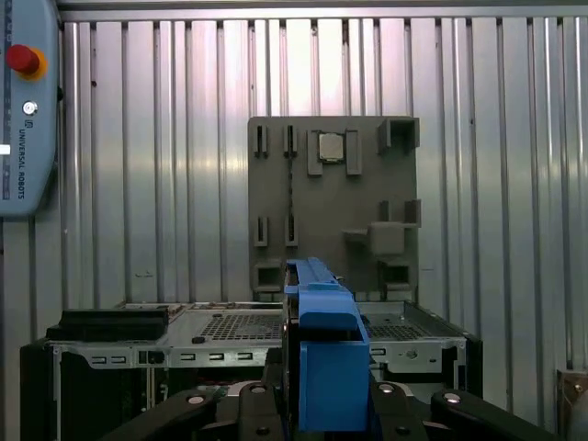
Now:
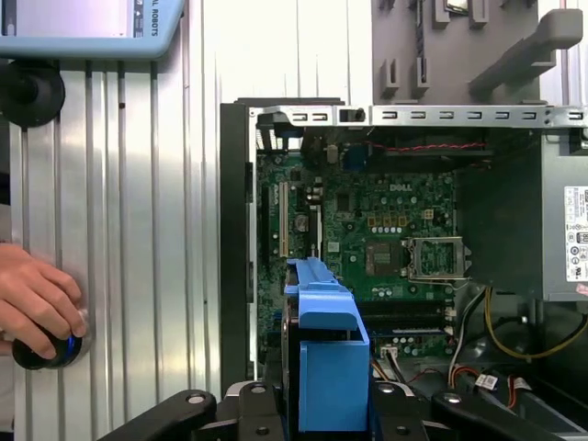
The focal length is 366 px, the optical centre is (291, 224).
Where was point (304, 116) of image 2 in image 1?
[103, 359]
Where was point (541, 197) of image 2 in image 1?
hidden
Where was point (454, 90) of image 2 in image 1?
[329, 240]
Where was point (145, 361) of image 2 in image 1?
out of view
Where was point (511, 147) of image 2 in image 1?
hidden
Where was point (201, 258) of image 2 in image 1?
hidden
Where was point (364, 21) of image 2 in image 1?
[240, 169]
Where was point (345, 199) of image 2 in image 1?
hidden
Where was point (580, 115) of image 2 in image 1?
[383, 351]
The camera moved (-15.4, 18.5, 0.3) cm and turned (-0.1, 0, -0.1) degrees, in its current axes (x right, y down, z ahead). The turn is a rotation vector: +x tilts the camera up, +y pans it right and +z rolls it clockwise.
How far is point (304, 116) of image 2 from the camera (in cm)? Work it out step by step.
In image 1: (103, 359)
Lens distortion: small
Corrected for the turn = (103, 359) rotated by (0.1, 0, 0.1) degrees = (103, 358)
Parallax in y = 358 − 116 = 242 px
Pixels from centre = 358 − 224 = 134 px
Depth = (focal length × move down − pixels from centre × move ahead) ÷ parallax = (366 × 18.5 − 134 × 0.3) ÷ 242 = (6771 − 40.2) ÷ 242 = 6730.8 ÷ 242 = 27.8 cm
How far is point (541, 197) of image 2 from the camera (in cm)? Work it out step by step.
In image 1: hidden, so can't triangulate
Depth ≈ 29.4 cm
